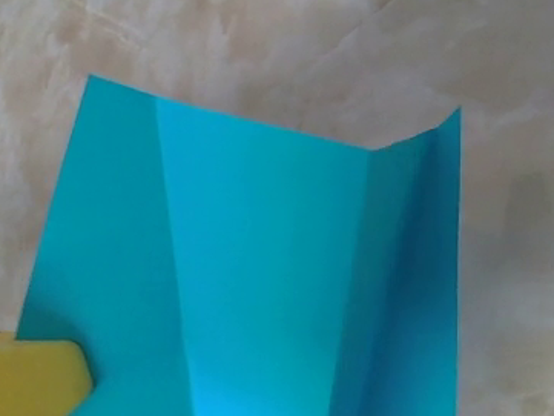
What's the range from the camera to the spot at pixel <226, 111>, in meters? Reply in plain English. The estimated depth of the spot at pixel <226, 111> from the camera is 0.310 m.
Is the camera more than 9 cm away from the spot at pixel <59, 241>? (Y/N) Y
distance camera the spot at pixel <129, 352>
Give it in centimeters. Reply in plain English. The depth of the spot at pixel <129, 352> is 15.9 cm.
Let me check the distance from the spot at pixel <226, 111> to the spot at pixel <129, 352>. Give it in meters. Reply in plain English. The direct distance between the spot at pixel <226, 111> and the spot at pixel <129, 352> works out to 0.175 m.
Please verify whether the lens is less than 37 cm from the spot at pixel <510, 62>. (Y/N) Y
